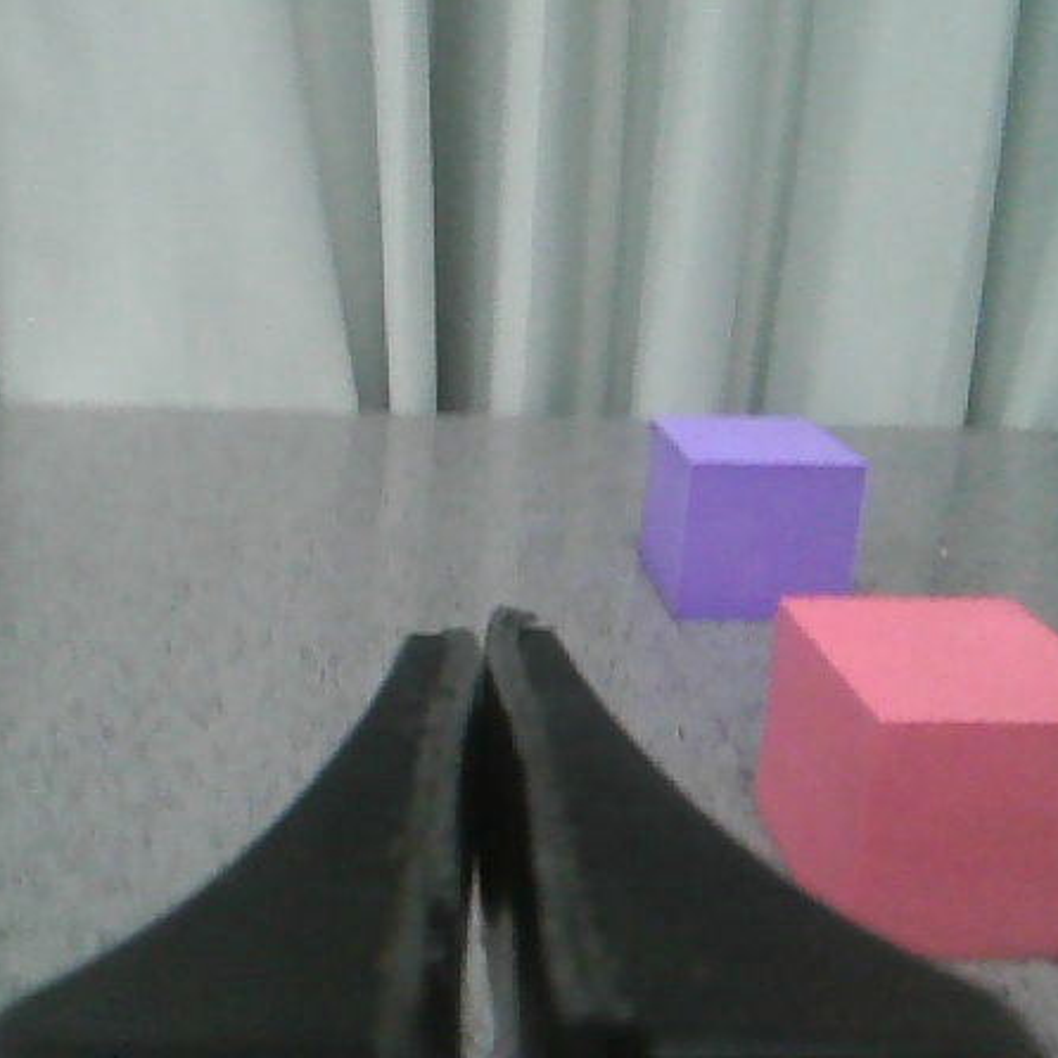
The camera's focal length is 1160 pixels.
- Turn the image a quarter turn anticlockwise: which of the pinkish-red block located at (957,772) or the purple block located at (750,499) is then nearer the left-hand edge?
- The purple block
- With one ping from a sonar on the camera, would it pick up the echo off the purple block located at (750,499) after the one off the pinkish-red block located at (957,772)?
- Yes
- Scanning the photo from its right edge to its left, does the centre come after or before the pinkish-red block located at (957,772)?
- After
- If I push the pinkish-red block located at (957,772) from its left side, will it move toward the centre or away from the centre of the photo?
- Away from the centre
